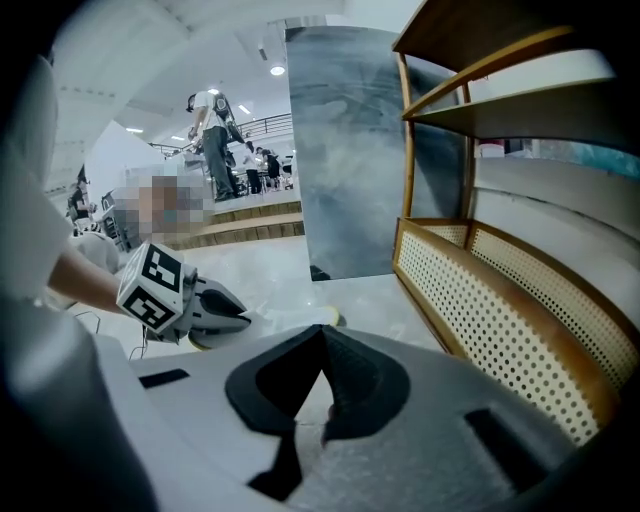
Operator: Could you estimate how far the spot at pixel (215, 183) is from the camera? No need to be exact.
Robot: Depth: 172 cm.
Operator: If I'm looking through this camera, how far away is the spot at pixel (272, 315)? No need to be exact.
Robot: It's 27 cm away.
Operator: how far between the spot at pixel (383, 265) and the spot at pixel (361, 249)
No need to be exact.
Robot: Approximately 10 cm.
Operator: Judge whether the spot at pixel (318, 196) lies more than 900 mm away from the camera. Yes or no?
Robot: no
